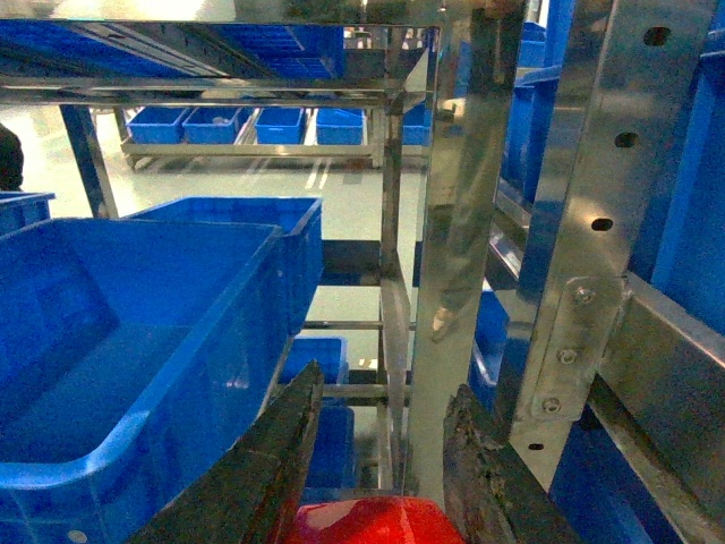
What is the distance between the red block at <374, 523> and the crate at <114, 341>, measured point to point?
64.6 centimetres.
Which is the more distant of the red block at <374, 523> and the crate at <114, 341>?
The crate.
For the spot at pixel <596, 194> and the spot at pixel <479, 16>, which is farther from the camera?
The spot at pixel <596, 194>.
What's the additional depth of the spot at pixel <125, 340> compared with the spot at pixel <608, 47>?
40.9 centimetres.
Tell me the distance from the viewpoint to the spot at pixel <549, 451>.
36.5 centimetres.
Is the distance from the camera to the spot at pixel <119, 320> greater than the distance to the spot at pixel <172, 51>? Write 1 for yes and 0 for no.
1
